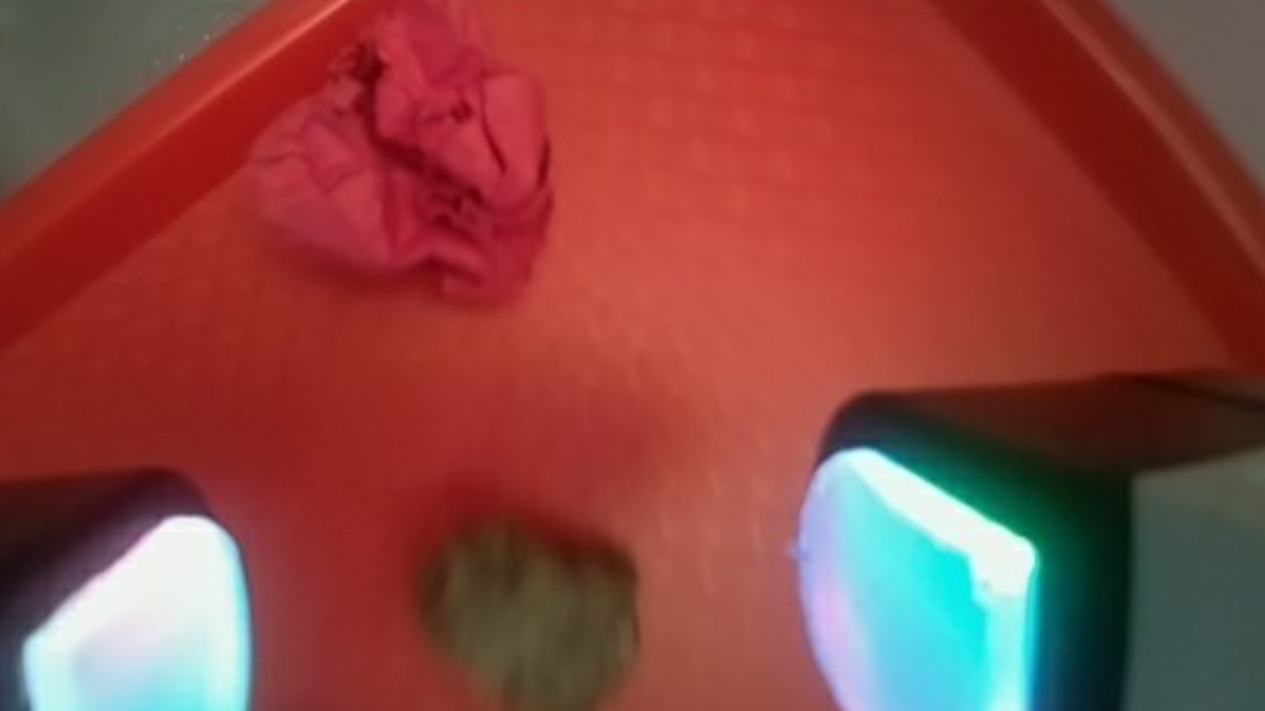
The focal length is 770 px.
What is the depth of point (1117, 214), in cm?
14.7
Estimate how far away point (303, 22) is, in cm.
14.1
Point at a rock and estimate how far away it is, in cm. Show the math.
Pixel: (538, 621)
Edges: (464, 534), (620, 686)
Span in the image = sqrt((620 - 464)^2 + (686 - 534)^2) = 218 px
Real span ≈ 3.1 cm
Distance = focal length * real span / span in the image = 770 * 3.1 / 218 = 10.9 cm
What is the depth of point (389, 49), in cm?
11.2
